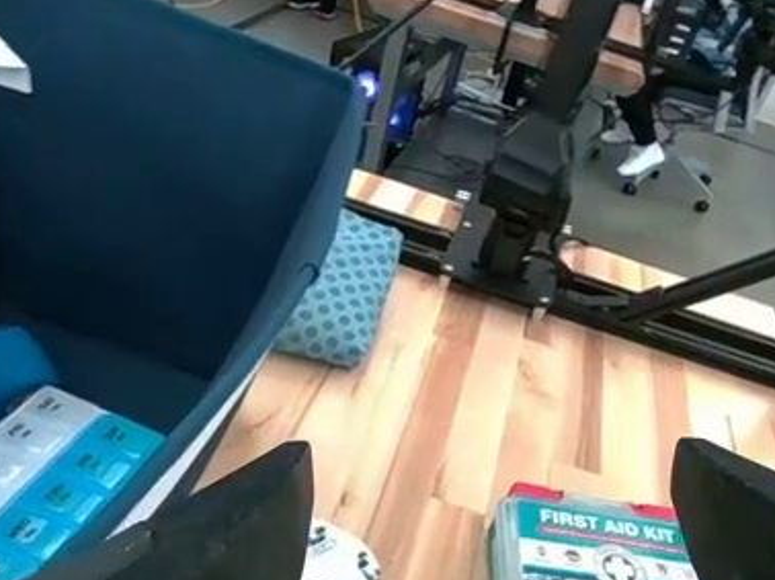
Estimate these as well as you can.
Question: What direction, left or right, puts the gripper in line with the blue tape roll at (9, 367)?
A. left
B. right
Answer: A. left

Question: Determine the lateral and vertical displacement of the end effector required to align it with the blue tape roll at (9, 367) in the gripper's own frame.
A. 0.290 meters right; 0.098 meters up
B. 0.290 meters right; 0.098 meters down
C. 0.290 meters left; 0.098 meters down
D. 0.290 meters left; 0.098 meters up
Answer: C. 0.290 meters left; 0.098 meters down

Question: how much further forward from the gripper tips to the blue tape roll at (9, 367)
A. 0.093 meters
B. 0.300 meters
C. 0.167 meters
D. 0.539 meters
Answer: B. 0.300 meters

